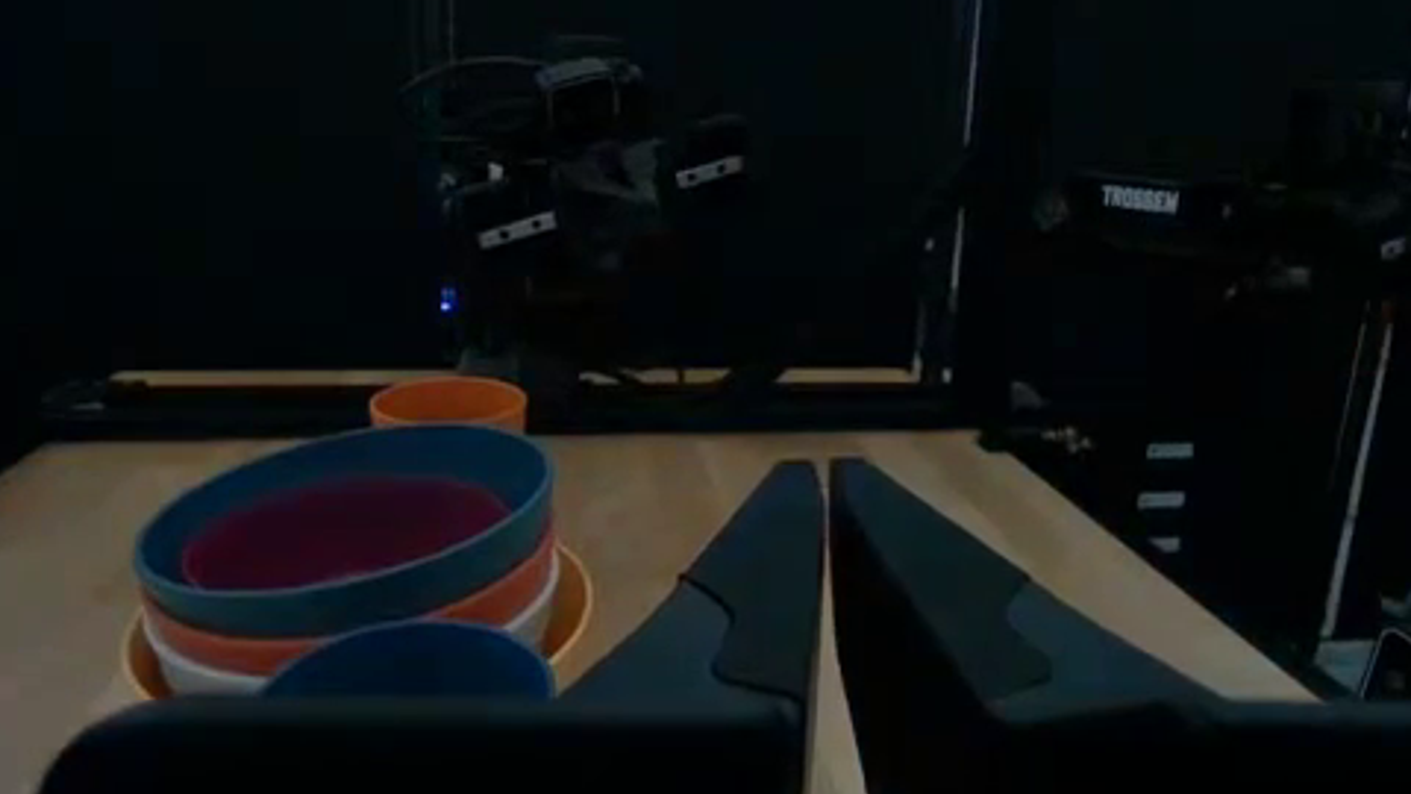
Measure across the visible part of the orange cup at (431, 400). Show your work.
True size ~ 7.6 cm
Endpoints: (371, 398), (524, 405)
Apparent size = sqrt((524 - 371)**2 + (405 - 398)**2) = 153 px
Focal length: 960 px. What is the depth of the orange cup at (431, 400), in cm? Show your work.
Distance = focal length * true size / apparent size = 960 * 7.6 / 153 = 47.7 cm
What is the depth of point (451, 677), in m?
0.272
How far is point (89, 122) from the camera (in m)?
1.264
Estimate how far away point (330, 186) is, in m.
1.331
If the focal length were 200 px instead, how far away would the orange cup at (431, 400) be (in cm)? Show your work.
Distance = focal length * true size / apparent size = 200 * 7.6 / 153 = 9.9 cm
